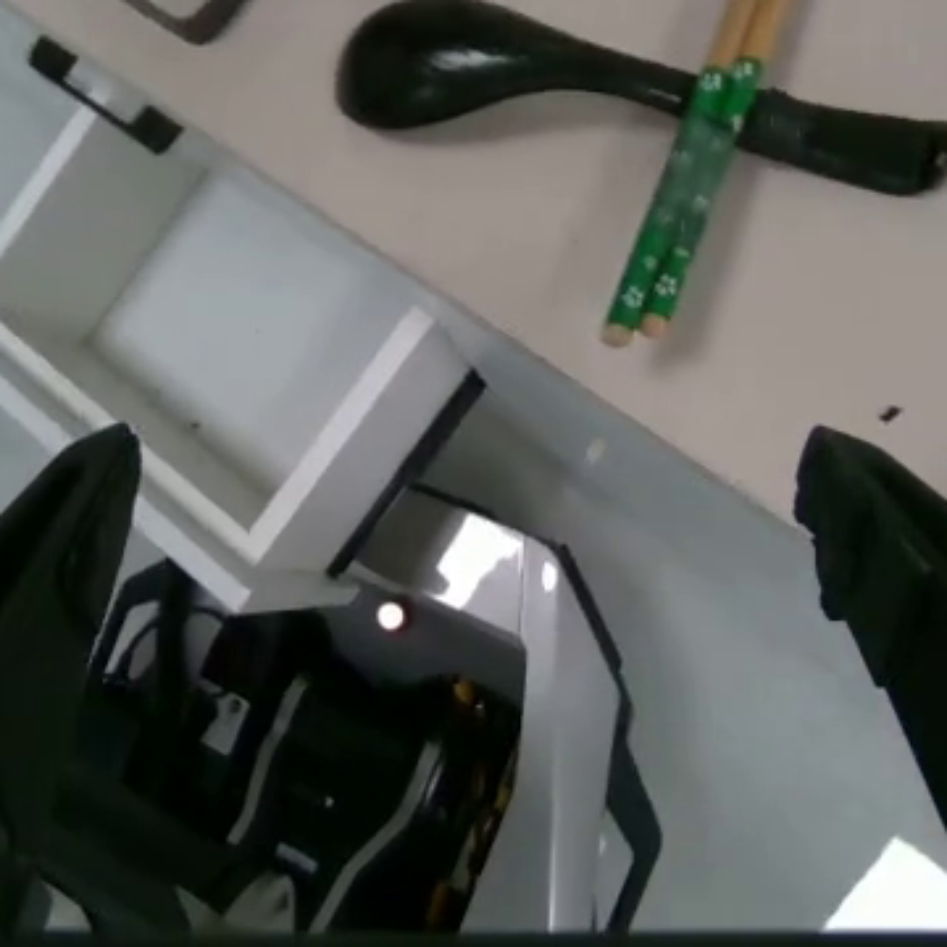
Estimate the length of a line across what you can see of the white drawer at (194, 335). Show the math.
Physical size ≈ 34.5 cm
Edges: (26, 186), (379, 498)
Size in pixels = √((379 − 26)² + (498 − 186)²) = 471 px
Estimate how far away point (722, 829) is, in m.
0.921
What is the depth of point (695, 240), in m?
0.207
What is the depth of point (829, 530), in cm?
11.1
